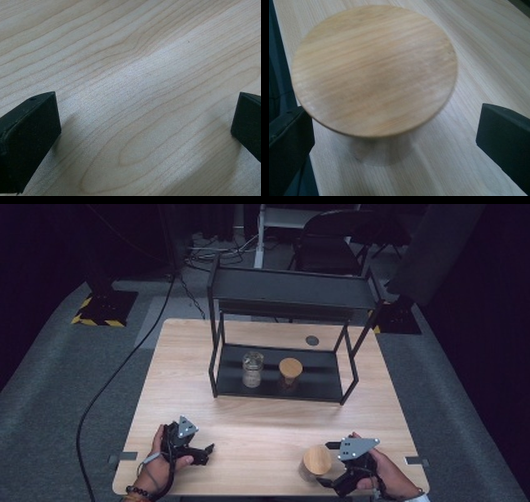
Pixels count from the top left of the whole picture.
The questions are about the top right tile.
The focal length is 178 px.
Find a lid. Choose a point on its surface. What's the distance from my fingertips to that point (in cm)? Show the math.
Where the fingertips would meet: at (392, 108), depth: about 11.2 cm
Lid: at (375, 69), depth: about 7.0 cm
Forward = object depth - fingertip depth = 7.0 - 11.2 = -4.2 cm
Right of the fingertips: about -1.0 cm
Down from the fingertips: about -1.8 cm
Straight-line distance = sqrt(forward^2 + right^2 + down^2) = sqrt((-4.2)^2 + (-1.0)^2 + (-1.8)^2) = 4.7 cm
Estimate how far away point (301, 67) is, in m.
0.07
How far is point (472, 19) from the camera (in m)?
0.20
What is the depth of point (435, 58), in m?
0.07
